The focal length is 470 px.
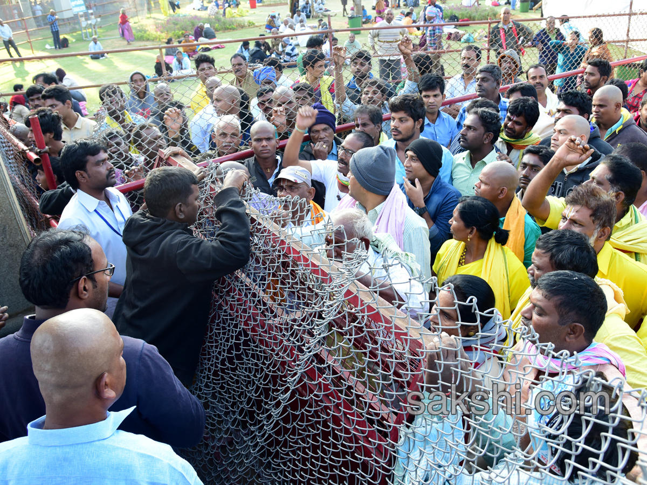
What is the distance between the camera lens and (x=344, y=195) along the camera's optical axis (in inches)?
162

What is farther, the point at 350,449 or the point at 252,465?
the point at 252,465

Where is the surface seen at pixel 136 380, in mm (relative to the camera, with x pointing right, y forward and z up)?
(-716, 1802, -526)

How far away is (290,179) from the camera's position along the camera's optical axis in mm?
3420

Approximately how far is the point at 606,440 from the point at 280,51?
690 inches

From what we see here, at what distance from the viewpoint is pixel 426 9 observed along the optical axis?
19.4 m

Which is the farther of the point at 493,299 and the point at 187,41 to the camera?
the point at 187,41

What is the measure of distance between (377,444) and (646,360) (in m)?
1.28

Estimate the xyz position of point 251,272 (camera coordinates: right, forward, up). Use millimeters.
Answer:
(-382, 2504, -159)

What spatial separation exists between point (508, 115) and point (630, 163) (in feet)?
4.78

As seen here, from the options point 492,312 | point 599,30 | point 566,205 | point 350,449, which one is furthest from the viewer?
point 599,30

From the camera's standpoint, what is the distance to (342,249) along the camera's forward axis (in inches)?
87.8

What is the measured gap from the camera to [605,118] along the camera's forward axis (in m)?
4.81

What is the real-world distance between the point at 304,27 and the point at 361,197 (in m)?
22.3

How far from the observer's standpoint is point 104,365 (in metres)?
1.45

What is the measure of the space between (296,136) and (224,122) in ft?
3.53

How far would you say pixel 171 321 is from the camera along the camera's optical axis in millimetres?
2496

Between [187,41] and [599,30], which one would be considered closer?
[599,30]

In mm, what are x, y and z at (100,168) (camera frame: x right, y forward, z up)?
(-1587, 3357, 524)

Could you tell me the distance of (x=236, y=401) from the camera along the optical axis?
262 cm

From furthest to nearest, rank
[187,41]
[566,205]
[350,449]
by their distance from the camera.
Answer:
1. [187,41]
2. [566,205]
3. [350,449]

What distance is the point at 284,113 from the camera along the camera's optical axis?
5.27 metres

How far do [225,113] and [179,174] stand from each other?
3578 millimetres
